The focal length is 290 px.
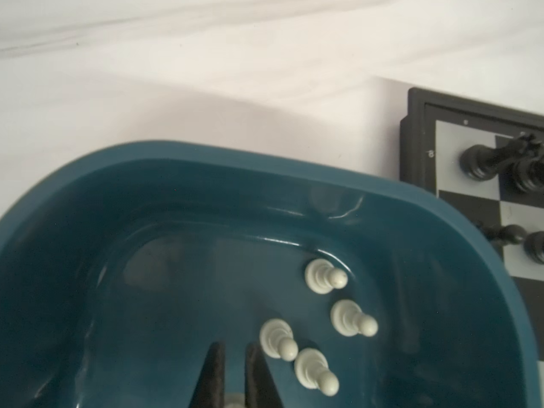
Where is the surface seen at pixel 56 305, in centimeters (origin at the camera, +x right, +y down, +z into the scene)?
(-8.1, 3.5, 9.8)

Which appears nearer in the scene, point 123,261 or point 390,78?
point 123,261

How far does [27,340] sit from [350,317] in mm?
130

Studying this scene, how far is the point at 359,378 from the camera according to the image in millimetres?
148

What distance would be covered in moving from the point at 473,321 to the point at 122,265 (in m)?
0.140

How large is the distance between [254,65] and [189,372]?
0.156 metres

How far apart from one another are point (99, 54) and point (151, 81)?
3.2cm

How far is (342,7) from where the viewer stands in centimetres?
19.1

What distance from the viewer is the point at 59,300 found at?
9.9 cm

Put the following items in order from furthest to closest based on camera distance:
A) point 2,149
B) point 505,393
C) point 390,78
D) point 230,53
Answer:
point 390,78, point 230,53, point 2,149, point 505,393

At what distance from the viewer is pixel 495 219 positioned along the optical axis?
0.540ft

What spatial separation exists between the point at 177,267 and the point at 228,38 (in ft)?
0.414

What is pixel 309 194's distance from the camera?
0.101 metres

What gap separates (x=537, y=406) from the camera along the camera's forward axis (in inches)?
3.84

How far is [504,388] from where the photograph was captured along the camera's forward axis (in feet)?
0.336

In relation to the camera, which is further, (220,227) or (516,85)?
(516,85)

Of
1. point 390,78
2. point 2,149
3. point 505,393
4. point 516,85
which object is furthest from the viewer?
point 516,85

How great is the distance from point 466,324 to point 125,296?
0.136 meters

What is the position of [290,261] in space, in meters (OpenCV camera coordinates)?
(0.008, 0.027, 0.149)

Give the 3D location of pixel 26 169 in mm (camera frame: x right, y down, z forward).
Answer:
(-121, -16, 126)

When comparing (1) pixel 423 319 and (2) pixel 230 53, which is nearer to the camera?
(1) pixel 423 319

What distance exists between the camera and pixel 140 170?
0.272 ft

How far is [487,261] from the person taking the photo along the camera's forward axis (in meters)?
0.102
